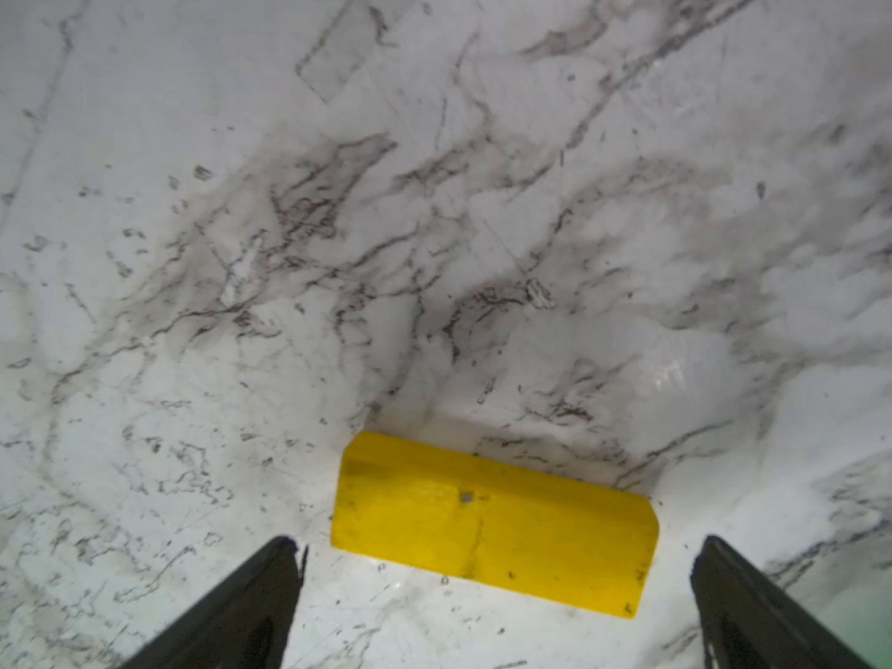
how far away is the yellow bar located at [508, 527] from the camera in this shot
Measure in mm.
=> I'd say 115 mm.
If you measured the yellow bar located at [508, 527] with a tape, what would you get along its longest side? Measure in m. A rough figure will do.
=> 0.09 m, roughly.
